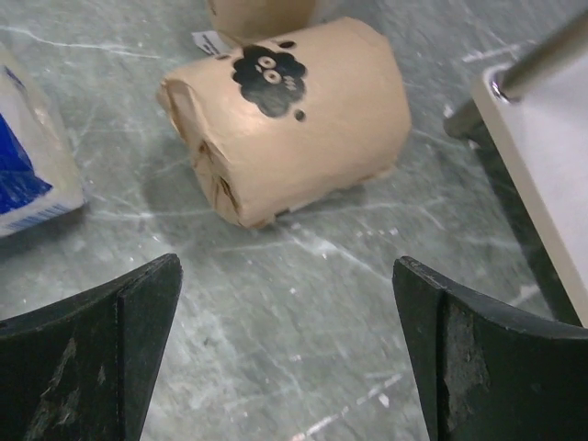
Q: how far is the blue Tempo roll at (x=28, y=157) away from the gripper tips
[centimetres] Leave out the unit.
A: 13.4
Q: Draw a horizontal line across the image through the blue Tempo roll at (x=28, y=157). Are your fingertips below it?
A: yes
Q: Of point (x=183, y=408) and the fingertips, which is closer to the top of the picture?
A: the fingertips
